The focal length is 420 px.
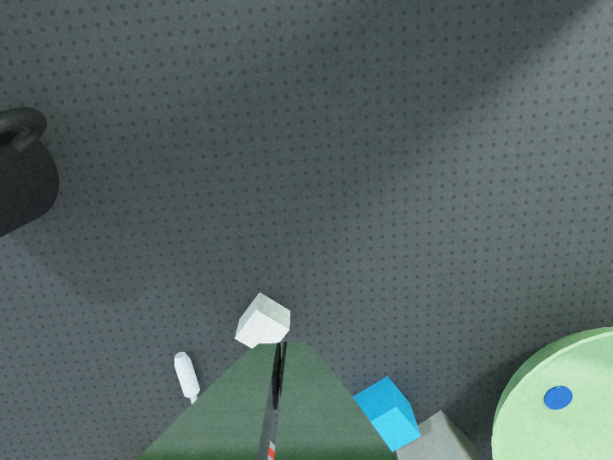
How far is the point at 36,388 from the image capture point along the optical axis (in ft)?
1.173

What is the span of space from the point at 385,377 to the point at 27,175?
0.303 m

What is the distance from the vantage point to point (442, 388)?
0.362 metres

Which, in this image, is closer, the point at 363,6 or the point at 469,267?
the point at 363,6

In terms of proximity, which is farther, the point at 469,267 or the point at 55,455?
the point at 55,455

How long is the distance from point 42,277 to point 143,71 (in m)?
0.176

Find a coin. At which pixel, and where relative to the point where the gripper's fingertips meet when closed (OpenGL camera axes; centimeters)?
(558,397), offset (22.1, -10.2, -22.4)

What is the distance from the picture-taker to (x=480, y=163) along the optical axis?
299 mm

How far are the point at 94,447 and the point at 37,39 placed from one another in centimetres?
33.5

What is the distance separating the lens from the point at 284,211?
309mm

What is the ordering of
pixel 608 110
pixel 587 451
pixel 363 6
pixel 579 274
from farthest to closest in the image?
pixel 587 451 > pixel 579 274 > pixel 608 110 > pixel 363 6

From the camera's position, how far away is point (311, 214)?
31.0cm

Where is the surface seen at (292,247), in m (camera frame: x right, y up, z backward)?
(-0.011, -0.013, -0.318)

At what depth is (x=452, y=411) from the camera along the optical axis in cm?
37.1

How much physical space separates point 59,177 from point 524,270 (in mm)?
350

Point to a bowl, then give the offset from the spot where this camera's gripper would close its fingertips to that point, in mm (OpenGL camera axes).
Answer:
(567, 424), offset (237, -130, -237)

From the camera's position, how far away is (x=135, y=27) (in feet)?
0.879

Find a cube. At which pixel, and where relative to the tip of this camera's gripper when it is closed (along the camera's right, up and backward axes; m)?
[263, 322], offset (-0.023, -0.027, -0.171)

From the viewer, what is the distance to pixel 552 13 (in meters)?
0.268

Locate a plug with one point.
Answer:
(186, 376)

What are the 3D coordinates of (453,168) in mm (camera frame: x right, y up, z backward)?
(104, 44, -300)
